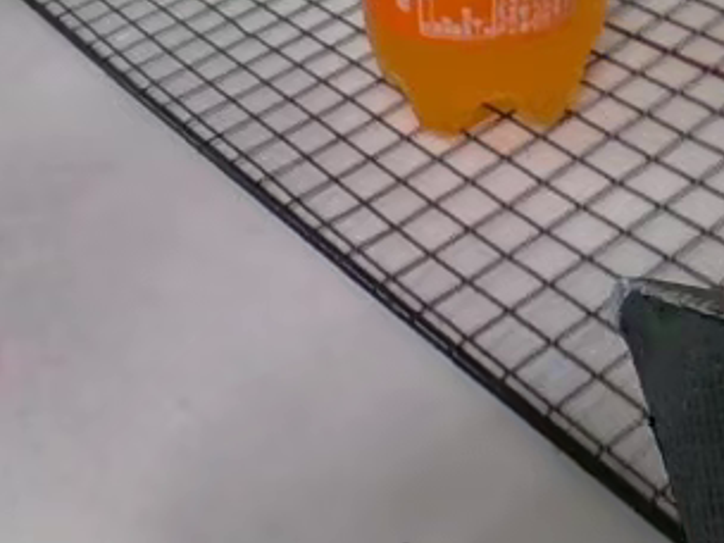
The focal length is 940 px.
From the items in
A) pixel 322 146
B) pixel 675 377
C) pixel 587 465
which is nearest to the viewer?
pixel 675 377

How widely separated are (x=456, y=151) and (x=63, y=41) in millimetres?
149

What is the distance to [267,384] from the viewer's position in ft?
0.669

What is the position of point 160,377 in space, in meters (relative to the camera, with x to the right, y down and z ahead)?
(-0.045, 0.024, 0.208)

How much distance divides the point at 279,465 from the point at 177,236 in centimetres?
7.5

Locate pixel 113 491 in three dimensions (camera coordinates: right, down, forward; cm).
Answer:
(-5.1, 4.6, 18.9)

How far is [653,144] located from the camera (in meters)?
0.241

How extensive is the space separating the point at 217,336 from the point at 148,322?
0.060 feet

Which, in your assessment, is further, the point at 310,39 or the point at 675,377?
the point at 310,39

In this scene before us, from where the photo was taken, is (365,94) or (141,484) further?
(365,94)

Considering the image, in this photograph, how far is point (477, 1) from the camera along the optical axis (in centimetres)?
22.2

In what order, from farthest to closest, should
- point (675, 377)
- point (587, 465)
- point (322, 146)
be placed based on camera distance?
1. point (322, 146)
2. point (587, 465)
3. point (675, 377)

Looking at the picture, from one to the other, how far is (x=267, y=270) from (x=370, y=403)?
4.7 cm

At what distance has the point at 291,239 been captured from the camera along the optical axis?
0.765 ft

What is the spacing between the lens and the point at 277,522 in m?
0.182

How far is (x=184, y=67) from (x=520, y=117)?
104 mm

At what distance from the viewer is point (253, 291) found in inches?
8.78

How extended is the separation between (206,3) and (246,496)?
18.8 cm

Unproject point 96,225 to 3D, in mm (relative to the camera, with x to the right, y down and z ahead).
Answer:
(-71, -13, 245)

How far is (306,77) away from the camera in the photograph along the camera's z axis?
0.278 m

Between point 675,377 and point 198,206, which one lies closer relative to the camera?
point 675,377

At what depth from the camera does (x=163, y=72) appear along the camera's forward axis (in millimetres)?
289

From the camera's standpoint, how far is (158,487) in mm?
189
